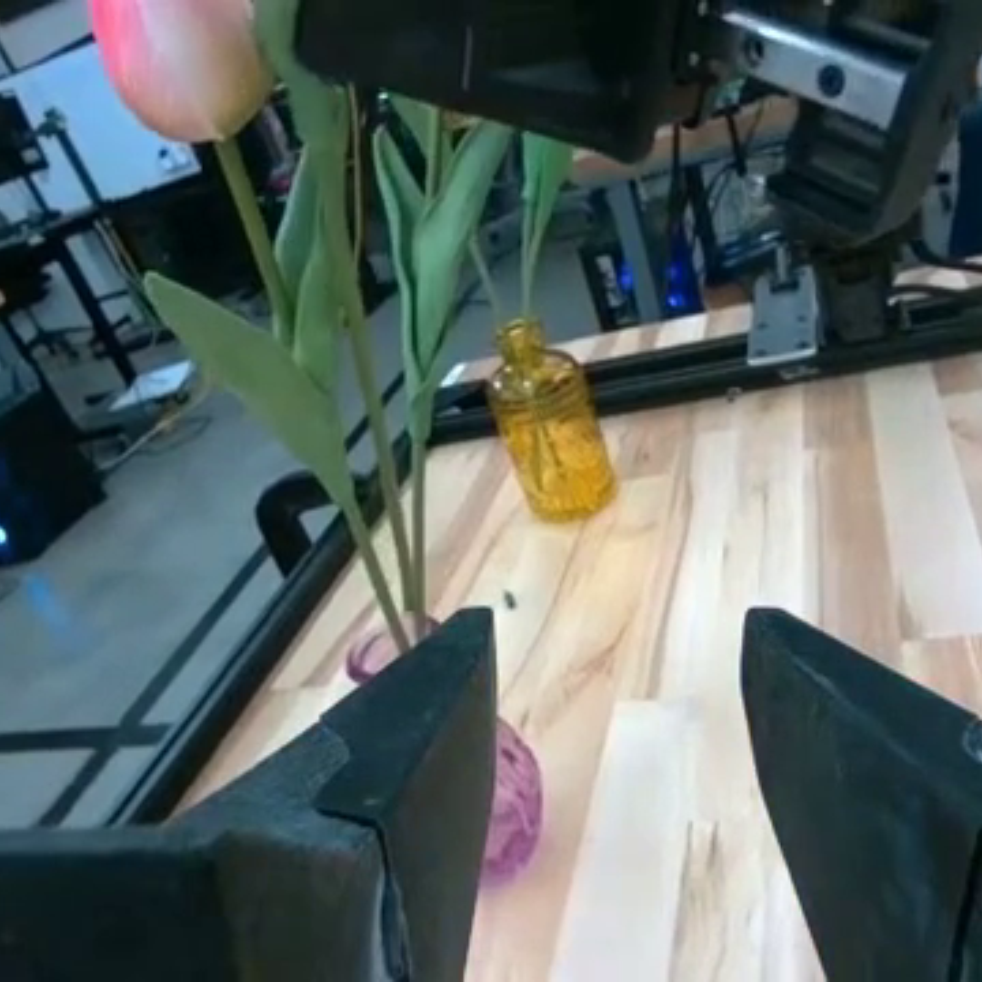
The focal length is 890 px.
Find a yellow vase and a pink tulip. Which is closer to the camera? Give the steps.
Yellow vase: at (538, 391), depth ≈ 55.9 cm
Pink tulip: at (186, 66), depth ≈ 17.7 cm
Depths: 17.7 < 55.9
Closer to the camera: pink tulip
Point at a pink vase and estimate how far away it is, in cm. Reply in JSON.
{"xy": [514, 827], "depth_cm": 34.0}
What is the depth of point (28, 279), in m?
4.077
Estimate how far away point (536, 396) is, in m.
0.559
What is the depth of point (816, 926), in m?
0.085
